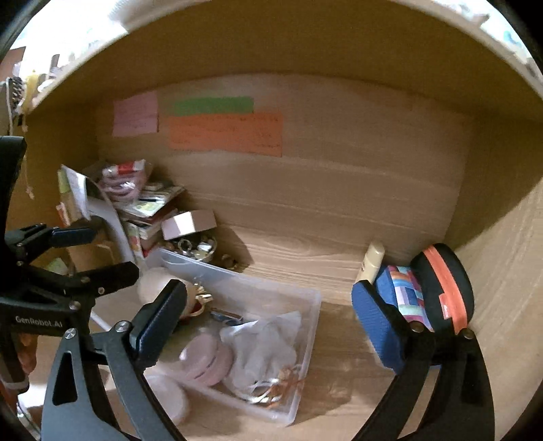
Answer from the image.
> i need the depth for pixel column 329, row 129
0.269 metres.
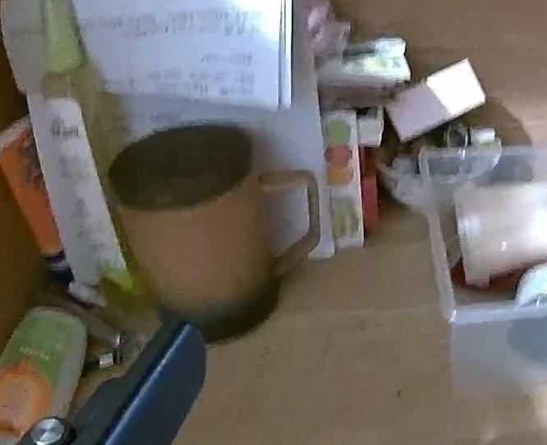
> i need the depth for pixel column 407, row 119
0.359 metres.
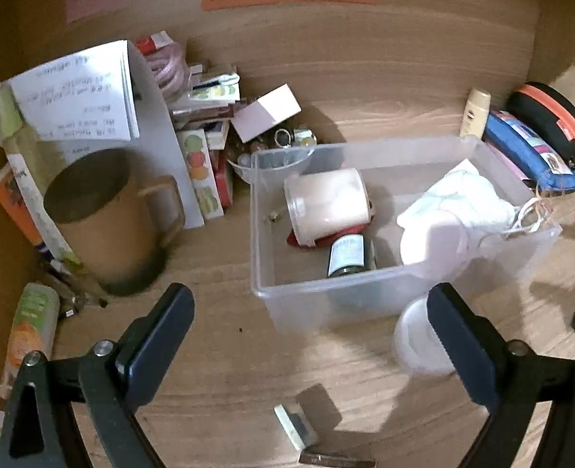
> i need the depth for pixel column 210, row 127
0.266 metres.
